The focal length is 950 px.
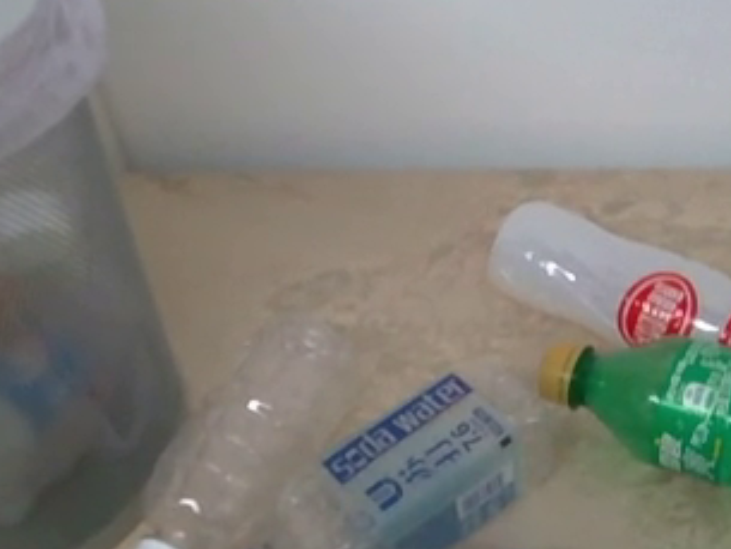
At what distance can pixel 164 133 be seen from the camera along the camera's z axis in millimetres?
755

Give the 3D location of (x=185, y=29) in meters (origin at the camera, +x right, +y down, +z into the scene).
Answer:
(-0.129, -0.174, 0.691)

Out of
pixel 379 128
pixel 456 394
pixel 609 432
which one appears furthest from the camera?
pixel 379 128

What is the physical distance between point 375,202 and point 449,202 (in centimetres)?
5.3

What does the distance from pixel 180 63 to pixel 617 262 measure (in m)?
0.374

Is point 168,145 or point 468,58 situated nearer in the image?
point 468,58

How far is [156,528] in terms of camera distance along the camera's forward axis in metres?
0.413

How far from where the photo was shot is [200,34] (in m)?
0.690

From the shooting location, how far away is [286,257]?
0.633 meters

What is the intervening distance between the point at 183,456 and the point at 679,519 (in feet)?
0.750

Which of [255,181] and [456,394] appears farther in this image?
[255,181]

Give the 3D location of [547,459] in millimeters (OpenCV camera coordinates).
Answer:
(85, 87, 438)

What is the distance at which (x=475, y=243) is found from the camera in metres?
0.610

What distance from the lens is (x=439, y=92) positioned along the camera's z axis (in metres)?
0.664

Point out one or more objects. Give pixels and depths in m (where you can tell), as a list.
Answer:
- clear bottle [214, 487]
- blue-labelled bottle [406, 475]: 0.398 m
- red-labelled bottle [657, 300]: 0.470 m
- bin [70, 248]: 0.381 m

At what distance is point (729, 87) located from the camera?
605 mm

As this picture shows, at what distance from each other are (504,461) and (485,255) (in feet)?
0.669

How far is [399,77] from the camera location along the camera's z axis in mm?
666
